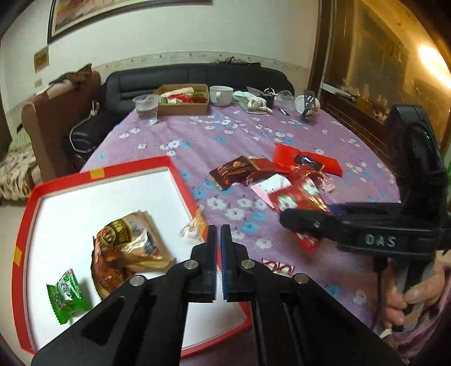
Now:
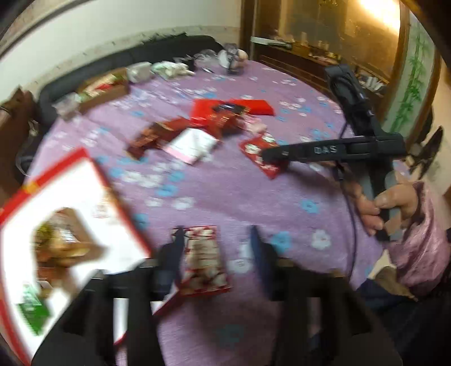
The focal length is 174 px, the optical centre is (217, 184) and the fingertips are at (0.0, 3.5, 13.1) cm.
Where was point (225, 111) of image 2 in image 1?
[307, 165]
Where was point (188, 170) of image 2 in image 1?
[271, 214]
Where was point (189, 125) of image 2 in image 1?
[274, 170]
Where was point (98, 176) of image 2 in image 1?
[182, 192]
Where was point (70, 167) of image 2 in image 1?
[149, 170]
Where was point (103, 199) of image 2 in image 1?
[194, 220]
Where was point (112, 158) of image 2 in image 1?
[196, 177]
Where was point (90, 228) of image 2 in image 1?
[167, 241]
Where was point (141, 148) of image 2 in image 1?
[227, 177]
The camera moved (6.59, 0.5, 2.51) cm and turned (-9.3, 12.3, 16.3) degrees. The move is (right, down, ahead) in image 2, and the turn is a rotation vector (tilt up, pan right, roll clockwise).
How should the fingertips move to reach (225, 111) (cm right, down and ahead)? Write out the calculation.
In image 1: (307, 165)
Lens distortion: too large to triangulate
Depth by eye ≈ 28.2 cm
Right of the camera ≈ 1.5 cm
Down from the camera ≈ -12.7 cm
From the fingertips = (right, down, depth) - fingertips = (1.5, -12.7, 28.2) - (0.0, 3.5, 13.1) = (1.5, -16.2, 15.1) cm
If I closed now, would that point be between the fingertips? no
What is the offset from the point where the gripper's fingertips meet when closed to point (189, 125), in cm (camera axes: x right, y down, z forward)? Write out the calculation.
In image 1: (274, 170)
Lens distortion: too large to triangulate
Depth by eye ≈ 26.6 cm
Right of the camera ≈ -4.5 cm
Down from the camera ≈ -9.5 cm
From the fingertips = (right, down, depth) - fingertips = (-4.5, -9.5, 26.6) - (0.0, 3.5, 13.1) = (-4.5, -13.0, 13.5) cm
If I closed now, would that point be between the fingertips? no
